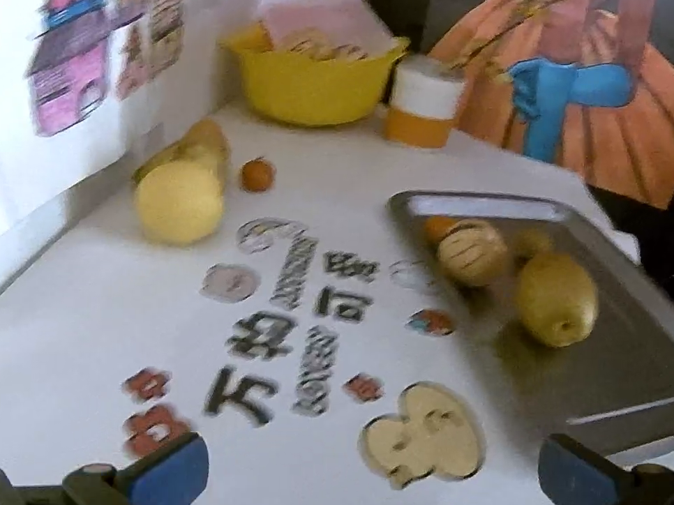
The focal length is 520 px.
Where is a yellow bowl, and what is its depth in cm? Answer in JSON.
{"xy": [315, 84], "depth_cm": 50.8}
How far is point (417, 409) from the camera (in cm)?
25.9
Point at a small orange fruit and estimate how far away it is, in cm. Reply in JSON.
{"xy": [256, 174], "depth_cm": 41.1}
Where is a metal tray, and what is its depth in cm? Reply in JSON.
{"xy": [635, 380], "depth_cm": 31.0}
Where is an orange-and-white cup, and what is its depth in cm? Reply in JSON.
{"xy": [425, 104], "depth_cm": 55.3}
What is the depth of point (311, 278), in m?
0.33
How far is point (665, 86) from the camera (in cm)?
81.7
